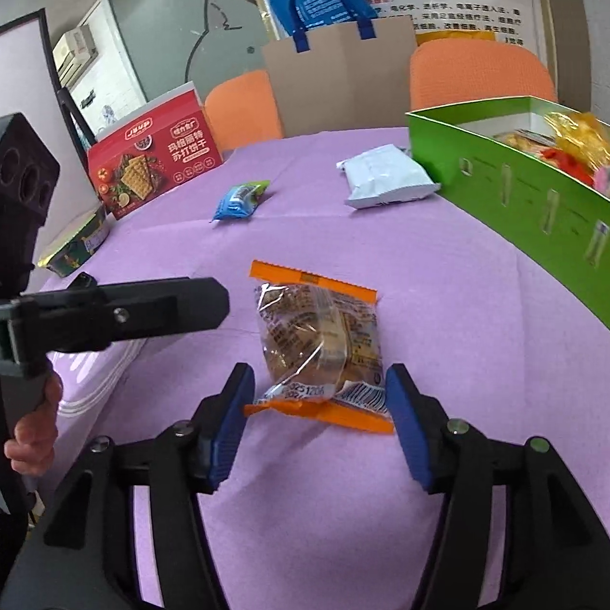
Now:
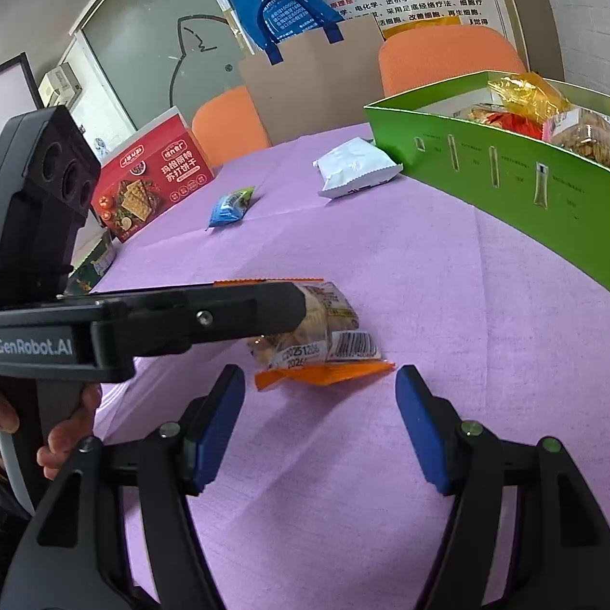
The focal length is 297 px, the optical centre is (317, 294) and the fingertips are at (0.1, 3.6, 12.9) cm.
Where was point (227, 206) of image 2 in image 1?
[237, 199]
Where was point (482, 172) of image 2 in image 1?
[532, 213]
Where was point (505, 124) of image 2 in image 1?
[562, 165]
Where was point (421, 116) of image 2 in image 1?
[468, 135]
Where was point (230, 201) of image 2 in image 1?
[241, 194]
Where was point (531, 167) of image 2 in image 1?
[590, 223]
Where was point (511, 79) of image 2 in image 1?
[566, 115]
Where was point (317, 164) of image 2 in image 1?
[342, 166]
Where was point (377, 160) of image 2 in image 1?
[412, 174]
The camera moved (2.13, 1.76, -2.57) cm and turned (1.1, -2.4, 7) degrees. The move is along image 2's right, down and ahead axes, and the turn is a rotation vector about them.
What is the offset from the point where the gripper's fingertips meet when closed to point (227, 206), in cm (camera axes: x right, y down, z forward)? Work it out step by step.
Match in image 1: (237, 199)
Lens distortion: too large to triangulate
Depth by eye ≈ 29.9 cm
Right of the camera ≈ -9.8 cm
Down from the camera ≈ -9.5 cm
Offset = (right, down, depth) - fingertips = (-9.8, -9.5, 29.9) - (0.1, 3.6, 12.9) = (-9.9, -13.1, 17.0) cm
Would closing now pinch that exact spot? no
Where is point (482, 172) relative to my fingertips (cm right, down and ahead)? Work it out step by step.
Match in image 1: (532, 213)
Lens distortion: too large to triangulate
Depth by eye ≈ 15.9 cm
Right of the camera ≈ 10.6 cm
Down from the camera ≈ -7.9 cm
Offset = (right, down, depth) - fingertips = (10.6, -7.9, 15.9) - (0.1, 3.6, 12.9) = (10.5, -11.5, 3.0) cm
Would closing now pinch that exact spot? no
